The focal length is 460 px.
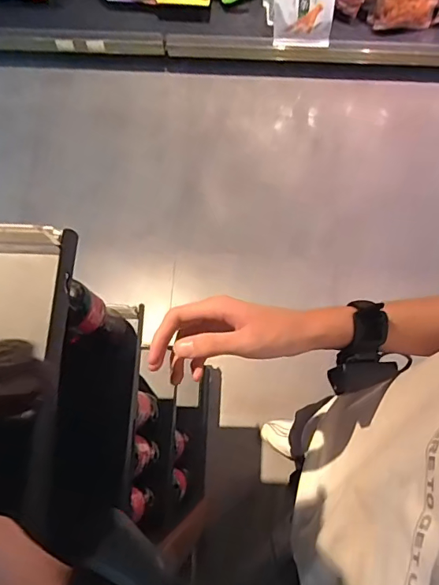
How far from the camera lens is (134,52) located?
1.93 m

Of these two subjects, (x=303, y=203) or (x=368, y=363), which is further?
(x=303, y=203)

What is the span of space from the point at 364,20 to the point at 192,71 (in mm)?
699

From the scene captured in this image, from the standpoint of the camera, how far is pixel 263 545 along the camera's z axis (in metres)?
1.51

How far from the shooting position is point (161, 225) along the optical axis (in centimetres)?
188.8

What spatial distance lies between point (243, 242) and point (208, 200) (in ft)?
0.71

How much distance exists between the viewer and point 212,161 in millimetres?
1933

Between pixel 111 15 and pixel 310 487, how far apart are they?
6.521 feet

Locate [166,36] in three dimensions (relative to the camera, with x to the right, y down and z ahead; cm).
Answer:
(-18.3, -95.6, 186.7)

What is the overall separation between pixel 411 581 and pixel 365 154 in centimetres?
187.1

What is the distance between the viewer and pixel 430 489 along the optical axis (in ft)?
0.90

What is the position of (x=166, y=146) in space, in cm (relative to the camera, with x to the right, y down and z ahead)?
(-19.7, -58.1, 196.8)

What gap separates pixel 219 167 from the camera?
76.21 inches

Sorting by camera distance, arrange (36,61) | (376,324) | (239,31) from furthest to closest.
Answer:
(36,61)
(239,31)
(376,324)

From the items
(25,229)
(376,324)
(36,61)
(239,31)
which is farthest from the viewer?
(36,61)

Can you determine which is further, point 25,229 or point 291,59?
point 291,59

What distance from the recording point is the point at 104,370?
72.8 centimetres

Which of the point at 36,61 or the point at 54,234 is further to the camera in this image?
the point at 36,61

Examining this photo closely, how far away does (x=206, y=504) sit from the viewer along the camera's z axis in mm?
1532

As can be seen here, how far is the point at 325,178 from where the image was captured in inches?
75.81

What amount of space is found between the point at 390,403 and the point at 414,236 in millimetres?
1680

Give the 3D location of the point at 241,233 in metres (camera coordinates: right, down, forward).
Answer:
(0.104, -0.233, 1.941)

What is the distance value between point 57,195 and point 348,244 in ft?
3.79
